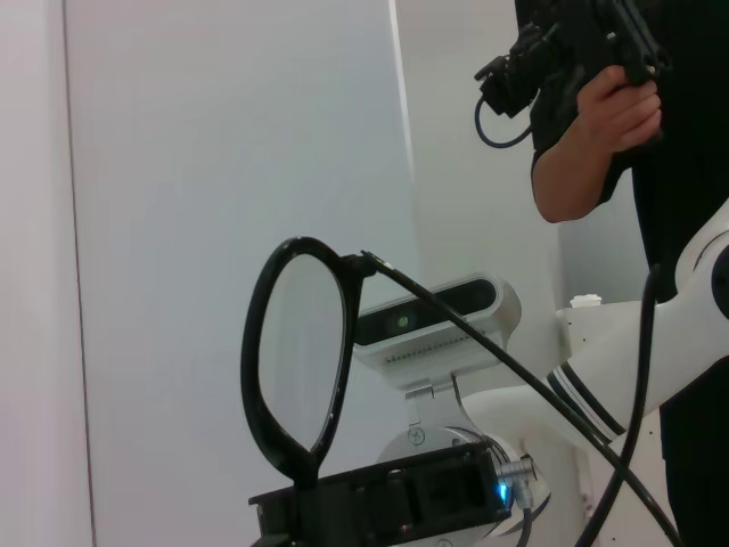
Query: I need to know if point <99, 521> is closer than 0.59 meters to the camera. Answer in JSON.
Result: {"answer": false}
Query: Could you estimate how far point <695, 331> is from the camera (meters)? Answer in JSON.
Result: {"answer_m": 0.421}
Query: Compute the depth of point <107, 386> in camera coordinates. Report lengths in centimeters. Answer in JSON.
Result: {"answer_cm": 80.7}
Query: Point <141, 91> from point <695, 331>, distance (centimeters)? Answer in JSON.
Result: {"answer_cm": 67.9}
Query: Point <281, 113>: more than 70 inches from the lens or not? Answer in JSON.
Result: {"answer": false}
